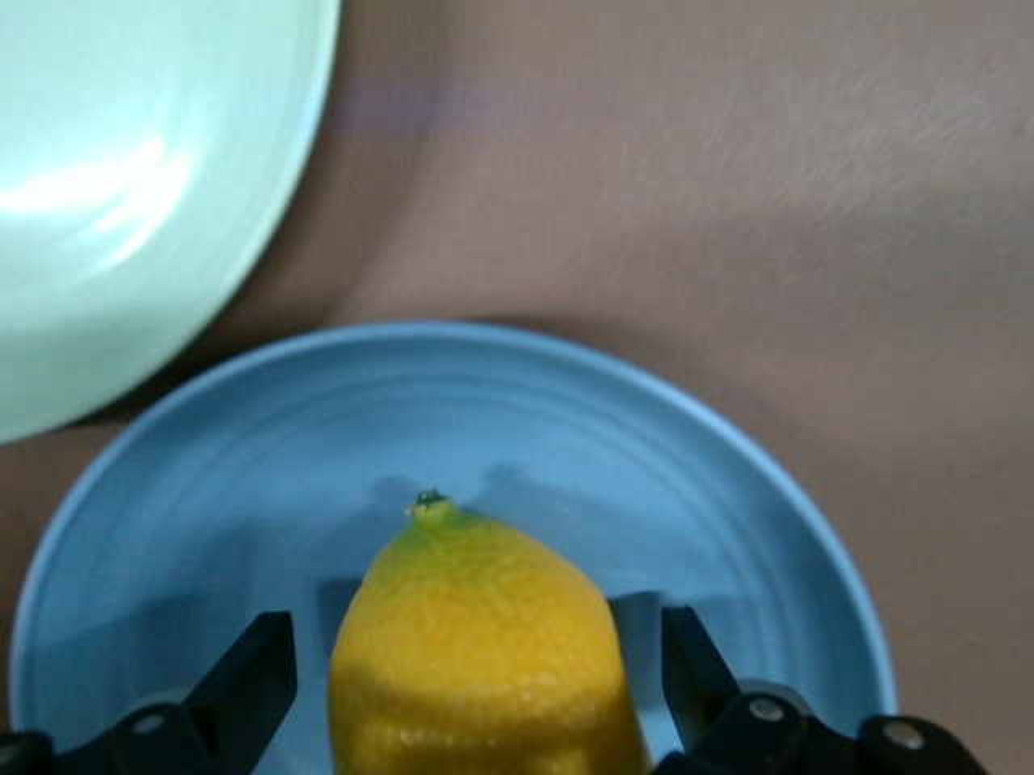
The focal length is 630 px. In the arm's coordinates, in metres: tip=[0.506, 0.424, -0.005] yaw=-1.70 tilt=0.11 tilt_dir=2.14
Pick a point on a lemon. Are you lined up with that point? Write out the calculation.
Lemon: pixel (475, 662)
Going straight down, the gripper lands at: (479, 617)
Gap right in the image ≈ 0.007 m
Gap up in the image ≈ 0.025 m (measured in the arm's xy plane; from this camera angle, the point appears below the landing spot)
Image right, in the arm's axes = (cos(yaw), sin(yaw)) = (cos(-1.70), sin(-1.70)) = (-0.129, -0.992)
Image up, in the arm's axes = (-sin(yaw), cos(yaw)) = (0.992, -0.129)
Move = gap right · image right + gap up · image up = 0.007 · (-0.129, -0.992) + 0.025 · (0.992, -0.129) = (0.024, -0.010) m
New position = tip + move = (0.506, 0.424) + (0.024, -0.010) = (0.530, 0.414) m
Distance to move = √(0.024² + (-0.010)²) = 0.026 m
Lined up (within 0.02 m)? 0.026 ≥ 0.02, so no
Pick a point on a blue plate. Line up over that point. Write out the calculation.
Blue plate: pixel (249, 499)
Going straight down, the gripper lands at: (479, 617)
Gap right in the image ≈ -0.052 m
Gap up in the image ≈ 0.038 m
Image right, in the arm's axes = (cos(yaw), sin(yaw)) = (cos(-1.70), sin(-1.70)) = (-0.129, -0.992)
Image up, in the arm's axes = (-sin(yaw), cos(yaw)) = (0.992, -0.129)
Move = gap right · image right + gap up · image up = -0.052 · (-0.129, -0.992) + 0.038 · (0.992, -0.129) = (0.044, 0.047) m
New position = tip + move = (0.506, 0.424) + (0.044, 0.047) = (0.550, 0.471) m
Distance to move = √(0.044² + 0.047²) = 0.064 m
Already lined up (within 0.02 m)? 0.064 ≥ 0.02, so no
